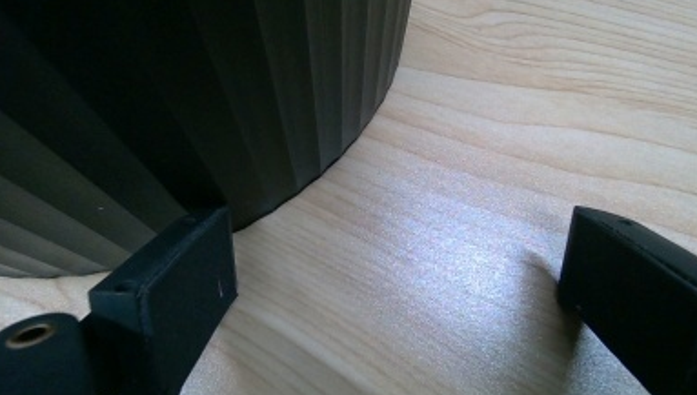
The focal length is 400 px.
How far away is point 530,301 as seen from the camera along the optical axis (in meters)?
0.10

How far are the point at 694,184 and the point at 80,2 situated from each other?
149 millimetres

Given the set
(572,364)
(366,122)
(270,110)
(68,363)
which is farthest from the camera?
(366,122)

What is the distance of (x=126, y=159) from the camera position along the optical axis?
0.07 meters

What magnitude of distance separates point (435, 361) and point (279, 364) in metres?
0.04

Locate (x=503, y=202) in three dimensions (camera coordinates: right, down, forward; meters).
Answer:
(0.044, 0.002, 0.111)

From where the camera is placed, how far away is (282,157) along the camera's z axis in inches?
3.16

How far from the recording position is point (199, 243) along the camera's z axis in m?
0.07

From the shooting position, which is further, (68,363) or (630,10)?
(630,10)

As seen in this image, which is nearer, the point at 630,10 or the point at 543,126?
the point at 543,126

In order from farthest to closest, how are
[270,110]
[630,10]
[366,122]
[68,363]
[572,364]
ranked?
[630,10] > [366,122] > [572,364] > [270,110] > [68,363]

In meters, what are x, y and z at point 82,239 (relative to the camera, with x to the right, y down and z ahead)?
(-0.051, 0.008, 0.077)

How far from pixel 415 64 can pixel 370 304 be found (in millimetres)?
85

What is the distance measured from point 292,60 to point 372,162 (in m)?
0.06

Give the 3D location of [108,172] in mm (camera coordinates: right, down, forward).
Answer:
(-40, -4, 68)

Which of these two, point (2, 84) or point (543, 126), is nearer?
point (2, 84)

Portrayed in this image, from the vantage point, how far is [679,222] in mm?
106

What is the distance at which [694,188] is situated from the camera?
0.365ft

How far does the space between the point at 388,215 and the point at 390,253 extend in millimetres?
11

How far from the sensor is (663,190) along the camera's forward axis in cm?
11.1

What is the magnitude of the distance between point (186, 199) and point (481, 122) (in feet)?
0.30

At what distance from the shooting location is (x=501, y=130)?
12.3 cm

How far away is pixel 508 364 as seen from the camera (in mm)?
91
